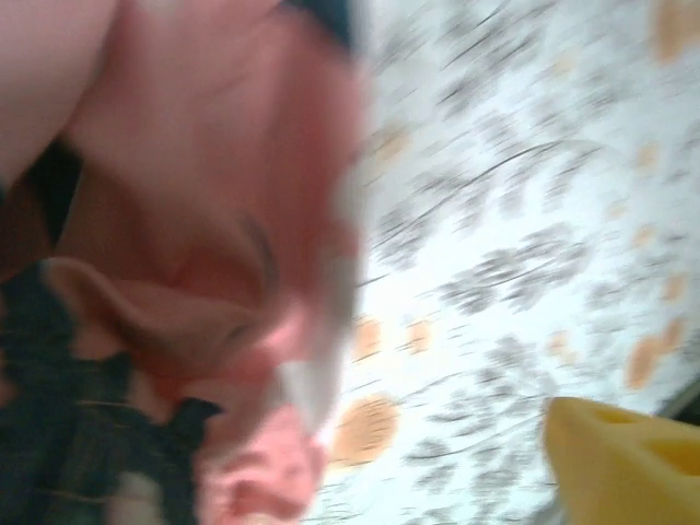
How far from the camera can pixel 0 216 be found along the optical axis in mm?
92

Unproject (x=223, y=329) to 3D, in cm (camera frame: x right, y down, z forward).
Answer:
(-3.5, 1.8, 11.5)

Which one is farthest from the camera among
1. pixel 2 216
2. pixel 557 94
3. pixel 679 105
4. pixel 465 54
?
pixel 679 105

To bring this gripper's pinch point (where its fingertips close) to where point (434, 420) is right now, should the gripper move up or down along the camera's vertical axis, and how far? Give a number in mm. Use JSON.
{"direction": "down", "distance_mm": 33}

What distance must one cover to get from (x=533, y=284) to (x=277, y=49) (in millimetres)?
152

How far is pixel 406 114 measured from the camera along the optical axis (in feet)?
0.480

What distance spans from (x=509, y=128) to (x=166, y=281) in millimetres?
143

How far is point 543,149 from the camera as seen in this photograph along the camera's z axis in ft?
0.619

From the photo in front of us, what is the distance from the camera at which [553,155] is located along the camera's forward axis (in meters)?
0.193

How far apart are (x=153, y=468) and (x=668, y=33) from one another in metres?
0.302

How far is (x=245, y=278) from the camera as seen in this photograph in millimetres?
120

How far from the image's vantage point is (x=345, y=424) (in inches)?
6.12

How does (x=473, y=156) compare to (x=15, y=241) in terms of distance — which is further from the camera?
(x=473, y=156)

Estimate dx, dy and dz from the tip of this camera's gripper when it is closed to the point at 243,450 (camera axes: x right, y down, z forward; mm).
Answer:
(-32, 17, 22)

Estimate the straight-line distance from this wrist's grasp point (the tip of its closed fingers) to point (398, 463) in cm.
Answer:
9.5

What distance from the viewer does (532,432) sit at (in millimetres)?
223

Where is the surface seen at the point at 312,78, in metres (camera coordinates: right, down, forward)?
(-0.012, -0.054, 0.123)

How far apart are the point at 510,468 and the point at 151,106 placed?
22.6 cm

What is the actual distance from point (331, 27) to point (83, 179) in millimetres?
80

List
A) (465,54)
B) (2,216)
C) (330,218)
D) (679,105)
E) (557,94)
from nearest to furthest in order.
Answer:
(2,216) → (330,218) → (465,54) → (557,94) → (679,105)

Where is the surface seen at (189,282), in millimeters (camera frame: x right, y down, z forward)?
(-44, 5, 114)

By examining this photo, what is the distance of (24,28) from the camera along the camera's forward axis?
0.086m

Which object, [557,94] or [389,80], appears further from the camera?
[557,94]

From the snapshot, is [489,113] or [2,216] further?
[489,113]

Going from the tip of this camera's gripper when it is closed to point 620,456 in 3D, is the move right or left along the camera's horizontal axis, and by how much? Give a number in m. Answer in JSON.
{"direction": "right", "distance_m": 0.044}

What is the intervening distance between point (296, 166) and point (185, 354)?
0.061m

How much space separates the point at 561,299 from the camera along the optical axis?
0.215 m
